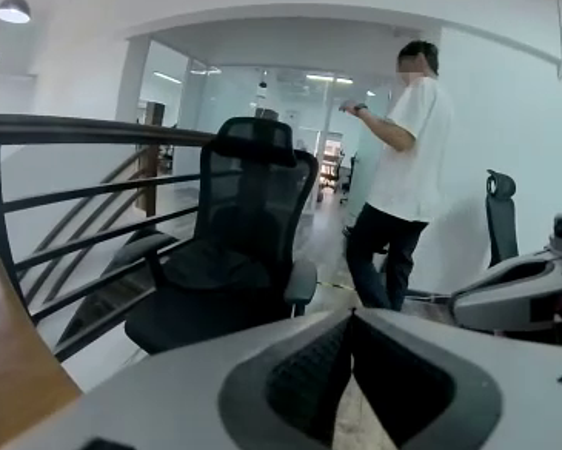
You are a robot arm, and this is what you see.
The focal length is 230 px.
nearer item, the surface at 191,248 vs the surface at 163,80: The surface at 191,248.
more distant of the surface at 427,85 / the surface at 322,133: The surface at 322,133.
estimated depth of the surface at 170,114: 12.5ft.
